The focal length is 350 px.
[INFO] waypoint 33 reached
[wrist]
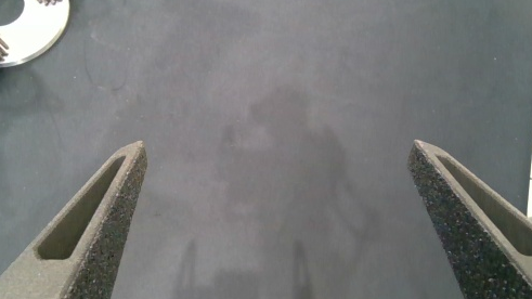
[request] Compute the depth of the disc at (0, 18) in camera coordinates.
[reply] 14.8 in
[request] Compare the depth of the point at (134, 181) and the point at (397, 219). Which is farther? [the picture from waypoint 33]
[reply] The point at (397, 219)
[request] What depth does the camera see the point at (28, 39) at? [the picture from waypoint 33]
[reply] 14.4 in
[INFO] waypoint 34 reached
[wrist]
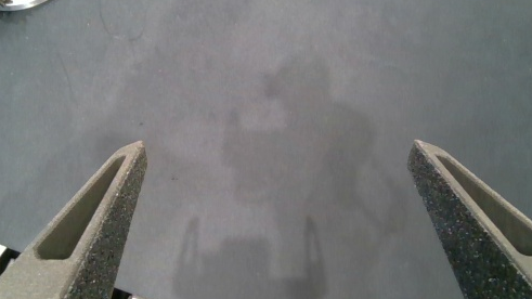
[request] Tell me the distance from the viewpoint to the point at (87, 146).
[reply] 12.3 in
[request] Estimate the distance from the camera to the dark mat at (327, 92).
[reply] 13.4 in
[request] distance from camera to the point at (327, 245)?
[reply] 12.2 in
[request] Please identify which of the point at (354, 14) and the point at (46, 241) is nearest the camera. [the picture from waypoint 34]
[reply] The point at (46, 241)
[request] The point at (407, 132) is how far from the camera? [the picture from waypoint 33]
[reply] 15.2 in
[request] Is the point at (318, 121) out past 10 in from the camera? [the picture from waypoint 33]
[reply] Yes
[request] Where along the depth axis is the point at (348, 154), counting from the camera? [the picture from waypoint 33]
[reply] 14.7 in
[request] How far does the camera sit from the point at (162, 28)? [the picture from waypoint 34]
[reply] 13.4 in
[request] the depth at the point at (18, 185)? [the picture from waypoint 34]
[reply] 11.8 in
